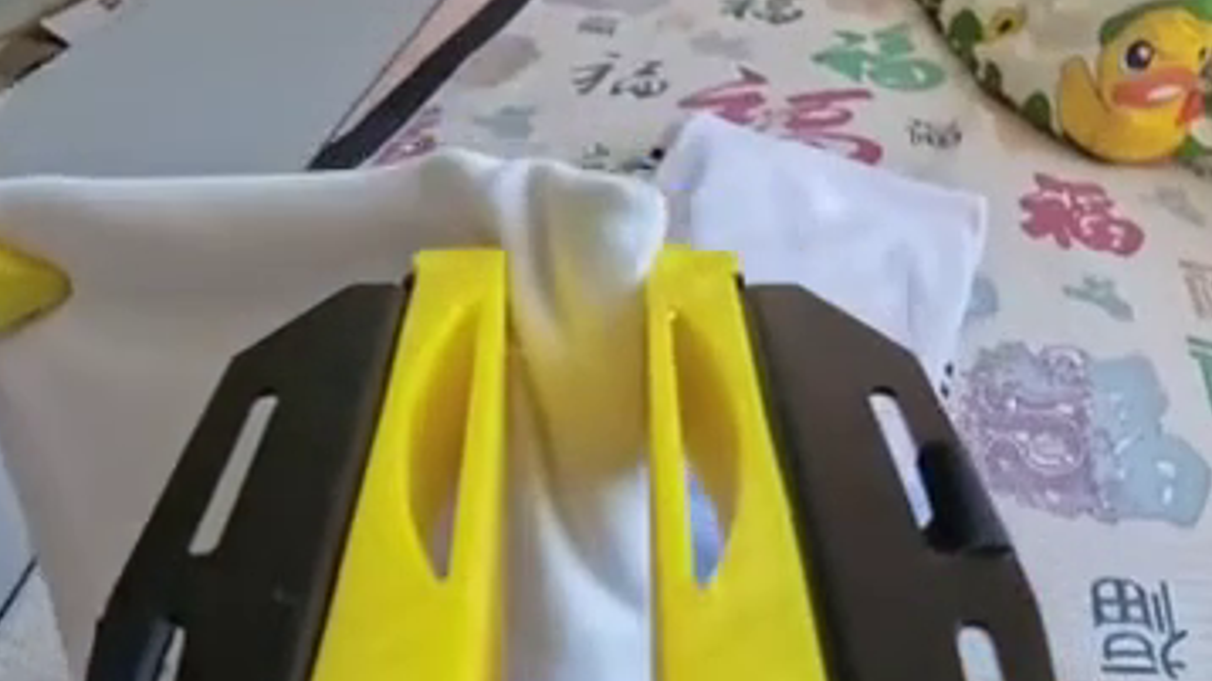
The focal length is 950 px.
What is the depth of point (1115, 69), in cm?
87.4
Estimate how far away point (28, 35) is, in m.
2.067
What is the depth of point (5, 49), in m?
2.045
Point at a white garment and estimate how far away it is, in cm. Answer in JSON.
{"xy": [905, 255], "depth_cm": 74.7}
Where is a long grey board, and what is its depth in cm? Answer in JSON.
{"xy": [228, 66], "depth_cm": 111.9}
